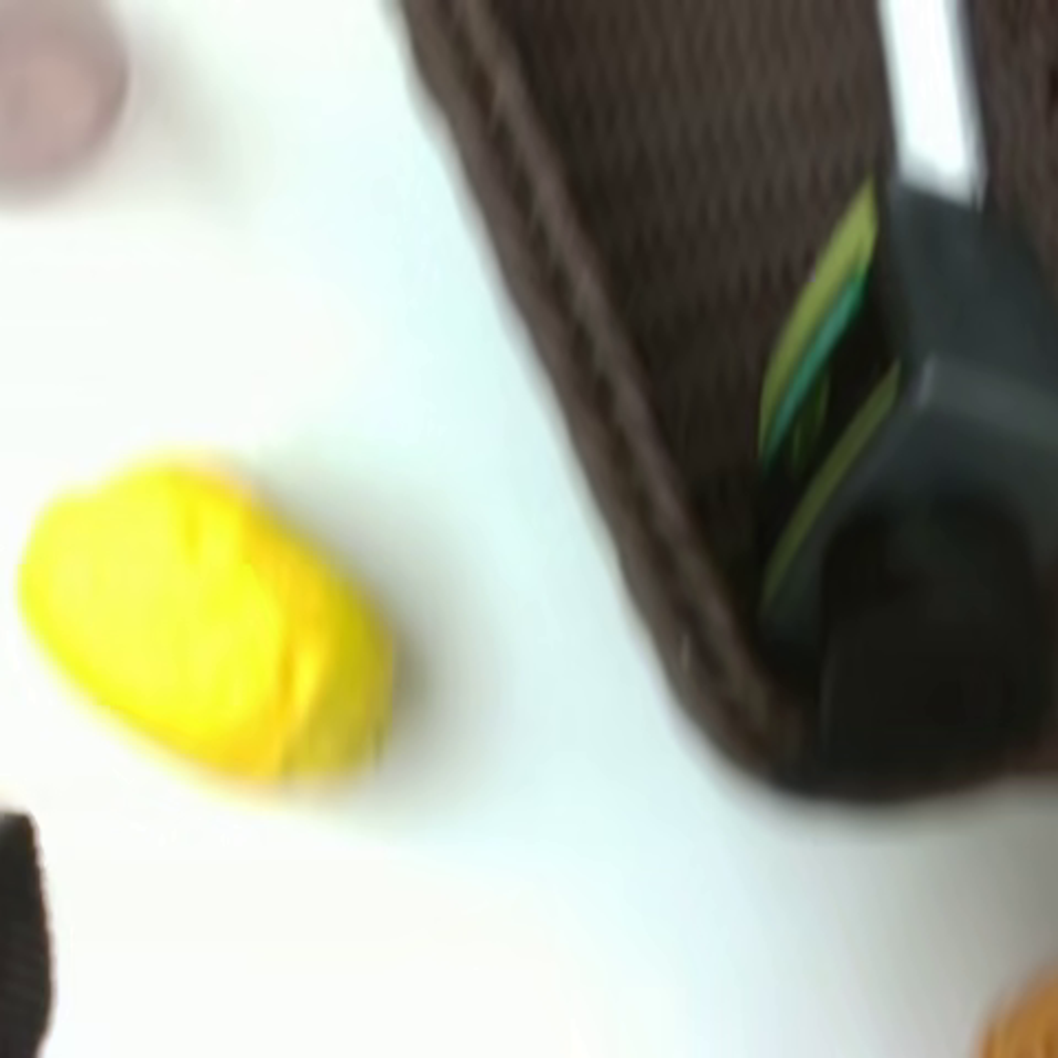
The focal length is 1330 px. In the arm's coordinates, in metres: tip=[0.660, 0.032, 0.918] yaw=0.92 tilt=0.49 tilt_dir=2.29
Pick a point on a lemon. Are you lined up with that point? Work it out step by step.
Lemon: at (192, 616)
Spot straight below the gripper: (468, 741)
Offset right in the picture ≈ -0.055 m
Offset up in the picture ≈ 0.027 m
Picture right, in the arm's axes = (cos(yaw), sin(yaw)) = (cos(0.92), sin(0.92)) = (0.606, 0.796)
Picture up, in the arm's axes = (-sin(yaw), cos(yaw)) = (-0.796, 0.606)
Move = offset right * picture right + offset up * picture up = -0.055 * (0.606, 0.796) + 0.027 * (-0.796, 0.606) = (-0.055, -0.027) m
Target = tip + move = (0.660, 0.032) + (-0.055, -0.027) = (0.605, 0.005) m
Distance to move = sqrt((-0.055)^2 + (-0.027)^2) = 0.061 m
Lined up (within 0.02 m)? 0.061 >= 0.02, so no
